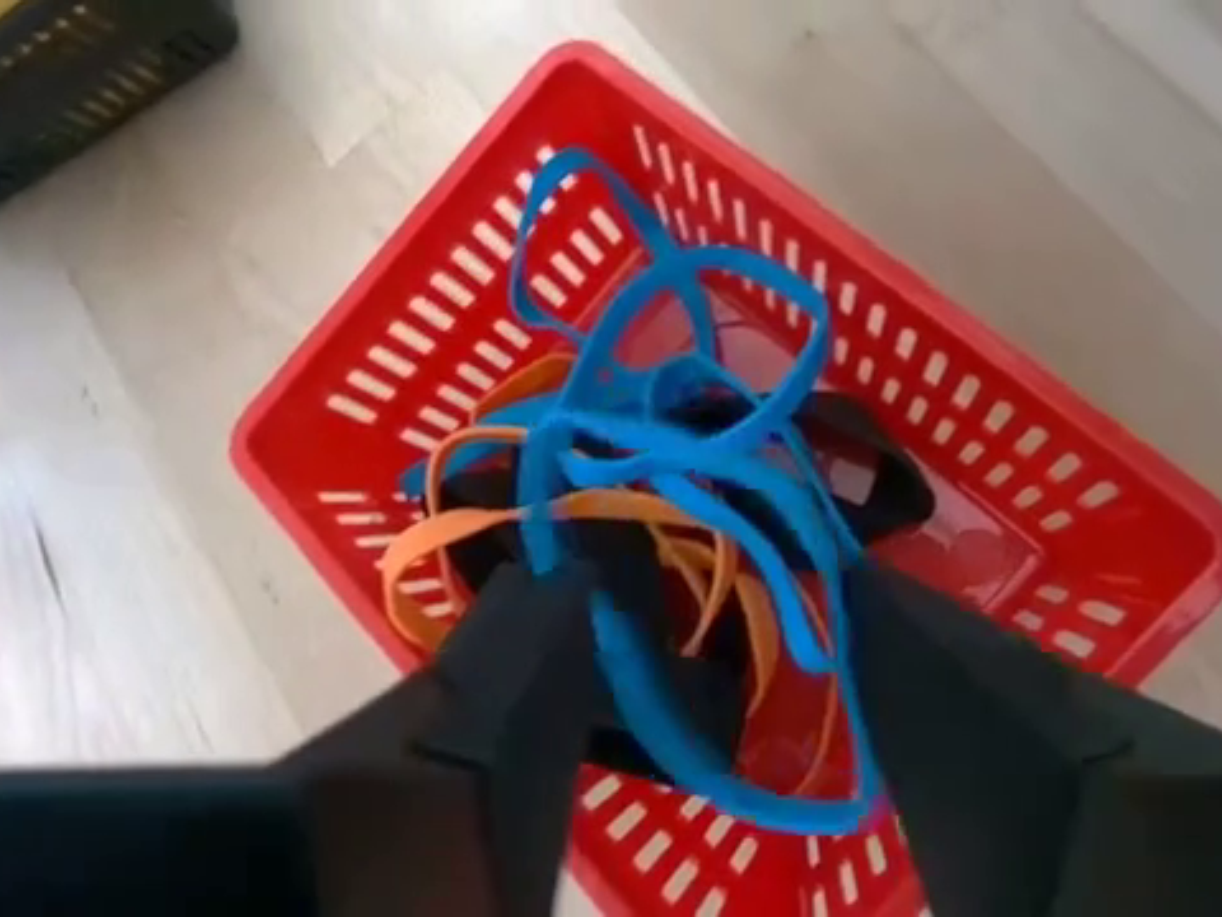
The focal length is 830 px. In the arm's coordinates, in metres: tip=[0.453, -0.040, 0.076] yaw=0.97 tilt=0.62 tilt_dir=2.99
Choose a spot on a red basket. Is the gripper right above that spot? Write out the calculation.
Red basket: at (1037, 485)
Going straight down, the gripper lands at: (784, 600)
Gap right in the image ≈ 0.047 m
Gap up in the image ≈ 0.022 m
Image right, in the arm's axes = (cos(yaw), sin(yaw)) = (cos(0.97), sin(0.97)) = (0.565, 0.825)
Image up, in the arm's axes = (-sin(yaw), cos(yaw)) = (-0.825, 0.565)
Move = gap right · image right + gap up · image up = 0.047 · (0.565, 0.825) + 0.022 · (-0.825, 0.565) = (0.008, 0.051) m
New position = tip + move = (0.453, -0.040) + (0.008, 0.051) = (0.461, 0.011) m
Length of the move = √(0.008² + 0.051²) = 0.052 m
Lined up (within 0.02 m)? 0.052 ≥ 0.02, so no
